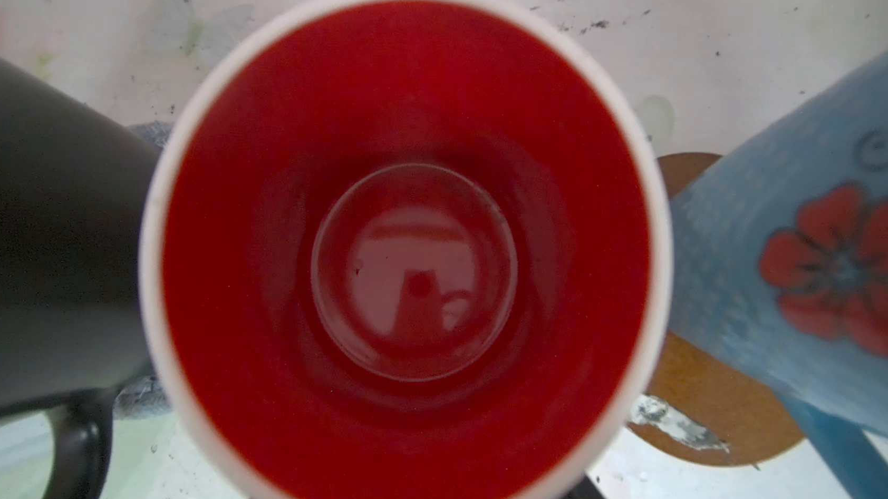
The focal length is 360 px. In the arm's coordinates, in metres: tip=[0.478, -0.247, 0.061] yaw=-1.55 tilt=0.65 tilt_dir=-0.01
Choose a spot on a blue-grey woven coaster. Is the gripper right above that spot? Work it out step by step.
Blue-grey woven coaster: at (146, 397)
Going straight down, the gripper lands at: (425, 441)
Offset right in the image ≈ -0.102 m
Offset up in the image ≈ 0.002 m
Image right, in the arm's axes = (cos(yaw), sin(yaw)) = (cos(-1.55), sin(-1.55)) = (0.021, -1.000)
Image up, in the arm's axes = (-sin(yaw), cos(yaw)) = (1.000, 0.021)
Move = offset right * image right + offset up * image up = -0.102 * (0.021, -1.000) + 0.002 * (1.000, 0.021) = (0.000, 0.102) m
New position = tip + move = (0.478, -0.247) + (0.000, 0.102) = (0.478, -0.145) m
Length of the move = sqrt(0.000^2 + 0.102^2) = 0.102 m
Lined up (within 0.02 m)? 0.102 >= 0.02, so no
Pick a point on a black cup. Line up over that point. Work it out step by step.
Black cup: at (17, 237)
Going straight down, the gripper lands at: (425, 441)
Offset right in the image ≈ -0.070 m
Offset up in the image ≈ 0.043 m
Image right, in the arm's axes = (cos(yaw), sin(yaw)) = (cos(-1.55), sin(-1.55)) = (0.021, -1.000)
Image up, in the arm's axes = (-sin(yaw), cos(yaw)) = (1.000, 0.021)
Move = offset right * image right + offset up * image up = -0.070 * (0.021, -1.000) + 0.043 * (1.000, 0.021) = (0.042, 0.071) m
New position = tip + move = (0.478, -0.247) + (0.042, 0.071) = (0.520, -0.176) m
Length of the move = sqrt(0.042^2 + 0.071^2) = 0.082 m
Lined up to begin with (within 0.02 m)? 0.082 >= 0.02, so no
